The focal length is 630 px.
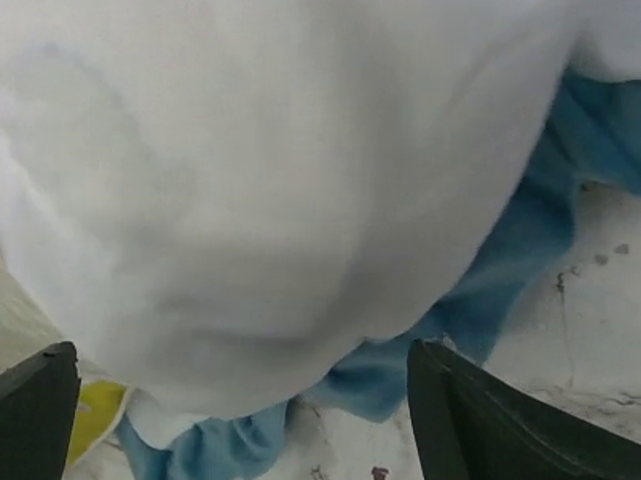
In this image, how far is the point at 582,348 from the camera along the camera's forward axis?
0.236 m

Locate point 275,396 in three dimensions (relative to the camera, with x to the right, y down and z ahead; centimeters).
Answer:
(-1.4, 4.9, 19.5)

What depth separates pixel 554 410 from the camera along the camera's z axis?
10.0 centimetres

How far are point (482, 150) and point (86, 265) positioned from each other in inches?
4.17

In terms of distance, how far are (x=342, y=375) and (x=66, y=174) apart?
12.6cm

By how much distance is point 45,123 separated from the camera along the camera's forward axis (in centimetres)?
16.0

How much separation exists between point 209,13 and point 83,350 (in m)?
0.093

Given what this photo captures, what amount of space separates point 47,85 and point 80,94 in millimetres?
11

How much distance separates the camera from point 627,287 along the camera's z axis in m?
0.225

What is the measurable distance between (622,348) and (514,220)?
0.071 m

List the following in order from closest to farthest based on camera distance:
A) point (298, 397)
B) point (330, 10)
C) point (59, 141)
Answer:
point (330, 10) → point (59, 141) → point (298, 397)

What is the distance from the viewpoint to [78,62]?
0.153 m

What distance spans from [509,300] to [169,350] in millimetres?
115

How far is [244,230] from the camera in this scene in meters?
0.150

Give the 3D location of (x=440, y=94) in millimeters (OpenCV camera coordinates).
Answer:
(27, -33, 147)

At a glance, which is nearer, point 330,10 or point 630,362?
point 330,10

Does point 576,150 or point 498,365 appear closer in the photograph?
point 576,150

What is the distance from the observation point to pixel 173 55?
145mm

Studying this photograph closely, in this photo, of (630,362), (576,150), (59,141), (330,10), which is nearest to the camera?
(330,10)

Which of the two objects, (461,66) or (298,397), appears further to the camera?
(298,397)

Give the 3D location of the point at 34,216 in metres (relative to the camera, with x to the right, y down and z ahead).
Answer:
(-0.079, -0.007, 0.167)

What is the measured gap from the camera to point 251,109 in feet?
0.471

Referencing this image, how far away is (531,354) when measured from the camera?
24.5cm
